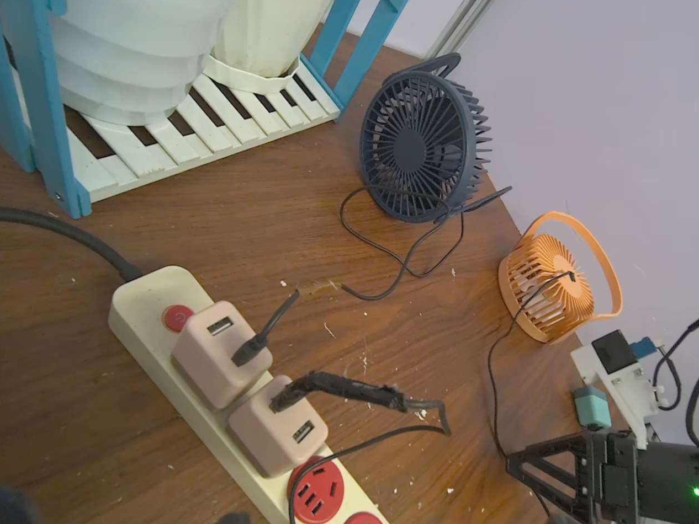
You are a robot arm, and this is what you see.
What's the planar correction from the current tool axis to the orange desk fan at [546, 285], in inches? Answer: 7.5 in right and 3.9 in down
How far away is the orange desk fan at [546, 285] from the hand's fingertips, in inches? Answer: approx. 16.8 in
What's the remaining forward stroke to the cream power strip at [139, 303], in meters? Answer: approx. 0.130 m
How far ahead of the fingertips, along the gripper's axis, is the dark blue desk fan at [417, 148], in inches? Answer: approx. 13.3 in
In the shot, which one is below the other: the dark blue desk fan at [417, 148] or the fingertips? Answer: the fingertips
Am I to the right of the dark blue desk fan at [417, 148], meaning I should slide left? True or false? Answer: false
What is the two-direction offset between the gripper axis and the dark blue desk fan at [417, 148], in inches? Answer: 0.9 in right and 2.2 in up
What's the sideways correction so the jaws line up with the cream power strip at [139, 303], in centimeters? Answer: 14.6 cm left
